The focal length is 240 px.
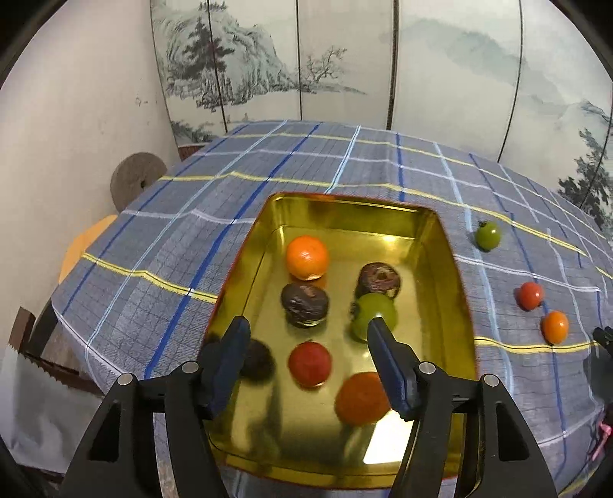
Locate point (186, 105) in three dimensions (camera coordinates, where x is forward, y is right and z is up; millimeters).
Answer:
(1142, -786, 1000)

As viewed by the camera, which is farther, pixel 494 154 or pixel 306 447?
pixel 494 154

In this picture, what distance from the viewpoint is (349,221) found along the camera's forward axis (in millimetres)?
250

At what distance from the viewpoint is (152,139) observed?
1230 mm

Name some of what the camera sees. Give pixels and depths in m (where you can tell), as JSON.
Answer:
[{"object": "green tomato", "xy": [488, 236], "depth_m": 0.227}, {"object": "small orange", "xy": [554, 326]}, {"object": "round stone disc", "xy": [136, 180], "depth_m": 1.156}, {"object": "painted folding screen", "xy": [344, 57]}, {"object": "gold tin tray", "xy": [448, 268], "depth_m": 0.180}, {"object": "red tomato", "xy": [531, 294]}]

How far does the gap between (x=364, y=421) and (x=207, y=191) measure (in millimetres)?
365

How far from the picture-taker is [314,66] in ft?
2.648

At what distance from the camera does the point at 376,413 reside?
0.388 ft

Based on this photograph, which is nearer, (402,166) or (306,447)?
(306,447)

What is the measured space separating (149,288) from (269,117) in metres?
1.205

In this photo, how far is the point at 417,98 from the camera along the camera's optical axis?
25.98 inches

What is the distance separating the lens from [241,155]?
1.408 feet

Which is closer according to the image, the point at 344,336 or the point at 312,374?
the point at 312,374

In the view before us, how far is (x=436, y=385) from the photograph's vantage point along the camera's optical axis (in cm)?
6.2

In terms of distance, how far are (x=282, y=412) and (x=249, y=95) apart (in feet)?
4.503

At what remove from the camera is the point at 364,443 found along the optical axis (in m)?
0.126

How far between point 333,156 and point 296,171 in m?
0.089

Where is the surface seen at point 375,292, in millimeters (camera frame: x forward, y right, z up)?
(187, 56, -27)
